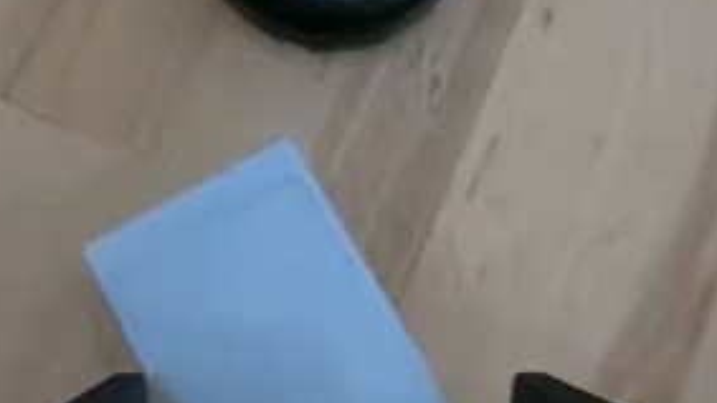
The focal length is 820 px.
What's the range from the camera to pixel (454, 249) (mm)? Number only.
138

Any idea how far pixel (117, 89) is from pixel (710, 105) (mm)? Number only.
102

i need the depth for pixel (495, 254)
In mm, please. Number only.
139

